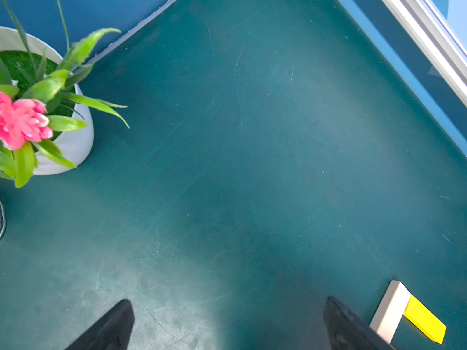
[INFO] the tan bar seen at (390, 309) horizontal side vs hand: Right
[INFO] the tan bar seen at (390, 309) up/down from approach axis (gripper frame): 195 millimeters down
